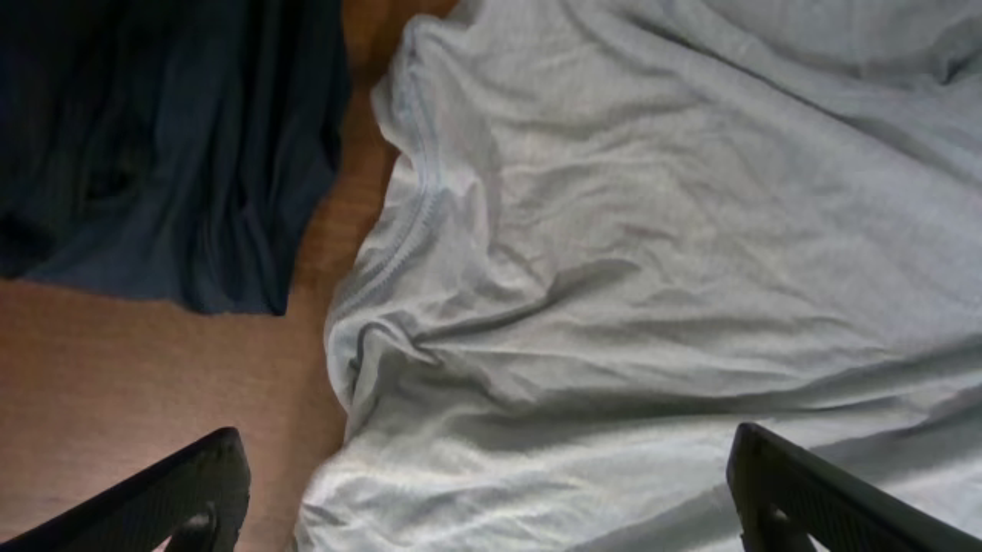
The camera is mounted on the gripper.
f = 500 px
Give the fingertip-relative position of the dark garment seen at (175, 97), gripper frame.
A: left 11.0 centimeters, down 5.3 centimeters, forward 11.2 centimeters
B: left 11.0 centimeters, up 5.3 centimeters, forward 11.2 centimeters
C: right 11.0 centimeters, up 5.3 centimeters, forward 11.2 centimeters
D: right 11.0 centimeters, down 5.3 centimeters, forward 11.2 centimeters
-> B
